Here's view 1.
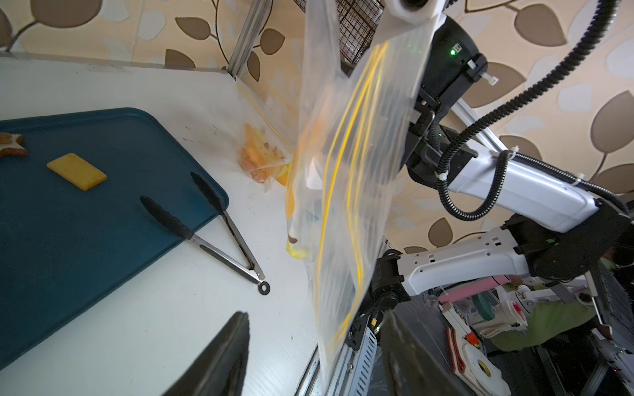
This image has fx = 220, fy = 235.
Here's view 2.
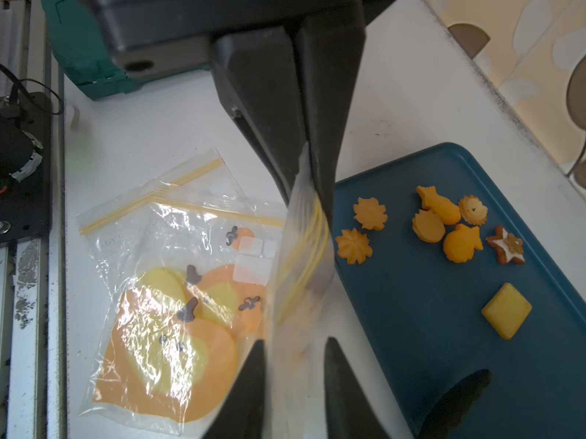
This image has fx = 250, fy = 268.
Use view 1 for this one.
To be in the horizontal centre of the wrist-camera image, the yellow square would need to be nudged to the right.
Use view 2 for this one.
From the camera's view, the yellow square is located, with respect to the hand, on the right.
